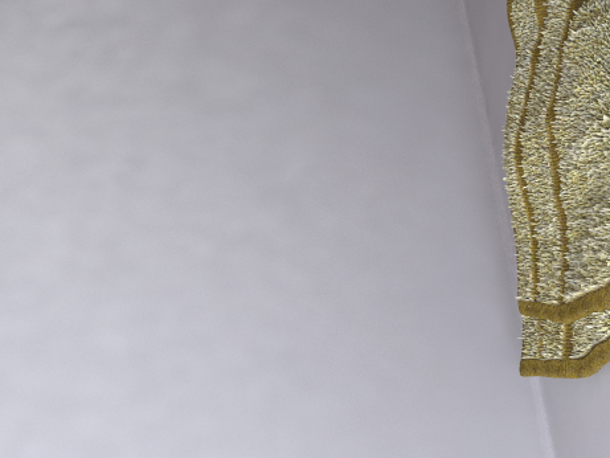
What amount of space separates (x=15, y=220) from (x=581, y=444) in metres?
0.83

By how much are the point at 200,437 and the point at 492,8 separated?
2.77ft

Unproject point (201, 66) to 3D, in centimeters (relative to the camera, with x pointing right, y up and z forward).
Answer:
(-17, 27, 192)

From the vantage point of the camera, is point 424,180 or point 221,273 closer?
point 221,273

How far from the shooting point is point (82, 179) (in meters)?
1.73

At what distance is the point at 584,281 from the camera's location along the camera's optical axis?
121cm

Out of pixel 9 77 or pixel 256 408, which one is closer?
pixel 256 408

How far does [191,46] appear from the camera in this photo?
1.96m

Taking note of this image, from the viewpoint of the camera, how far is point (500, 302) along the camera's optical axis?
162cm

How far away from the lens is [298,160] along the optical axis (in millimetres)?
1786

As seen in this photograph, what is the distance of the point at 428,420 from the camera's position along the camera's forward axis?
148cm

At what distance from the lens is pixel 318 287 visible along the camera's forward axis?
162 centimetres

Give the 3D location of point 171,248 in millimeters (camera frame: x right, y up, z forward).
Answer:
(-188, -26, 1648)

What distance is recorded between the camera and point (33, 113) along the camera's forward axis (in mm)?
1820

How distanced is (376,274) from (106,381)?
1.32 ft

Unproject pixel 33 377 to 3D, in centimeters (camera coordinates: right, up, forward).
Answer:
(-34, -19, 148)

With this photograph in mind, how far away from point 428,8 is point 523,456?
91 cm

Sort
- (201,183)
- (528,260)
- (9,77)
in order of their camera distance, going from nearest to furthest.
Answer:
(528,260)
(201,183)
(9,77)

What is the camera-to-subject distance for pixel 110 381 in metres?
1.49

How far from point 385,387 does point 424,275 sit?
0.66 ft

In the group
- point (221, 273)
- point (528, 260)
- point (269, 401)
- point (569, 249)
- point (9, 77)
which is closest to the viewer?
point (569, 249)

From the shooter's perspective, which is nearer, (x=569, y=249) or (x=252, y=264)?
(x=569, y=249)

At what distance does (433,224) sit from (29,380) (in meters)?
0.61
